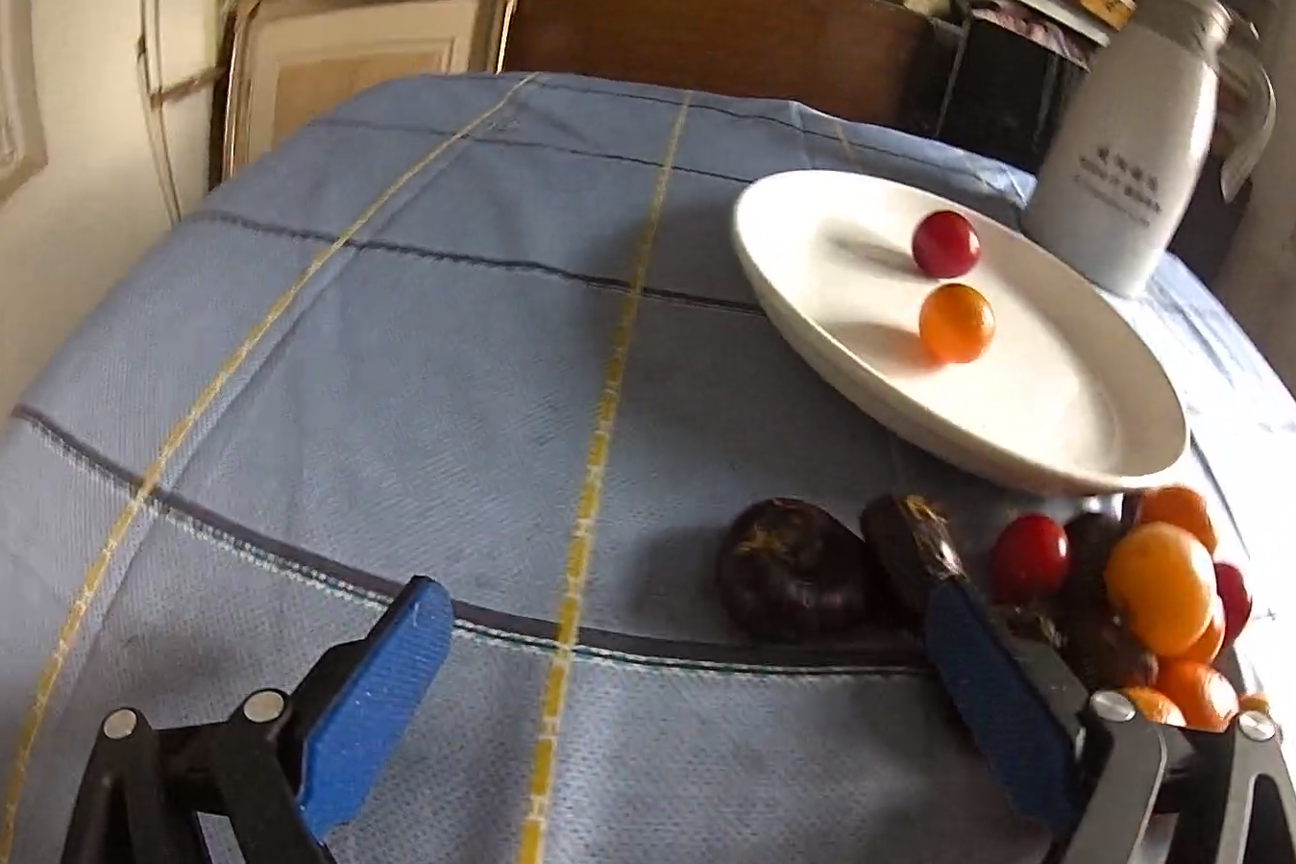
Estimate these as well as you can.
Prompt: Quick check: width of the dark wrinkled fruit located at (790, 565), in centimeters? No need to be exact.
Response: 4 cm.

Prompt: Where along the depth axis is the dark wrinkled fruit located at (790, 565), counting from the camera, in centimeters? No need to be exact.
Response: 15 cm.

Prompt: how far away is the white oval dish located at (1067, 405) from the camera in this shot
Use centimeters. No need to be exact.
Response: 26 cm.

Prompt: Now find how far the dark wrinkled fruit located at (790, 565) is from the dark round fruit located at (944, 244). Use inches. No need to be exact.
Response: 9 in.

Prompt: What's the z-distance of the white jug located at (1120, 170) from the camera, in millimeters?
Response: 354 mm.

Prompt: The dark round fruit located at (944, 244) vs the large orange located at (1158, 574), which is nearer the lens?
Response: The large orange.

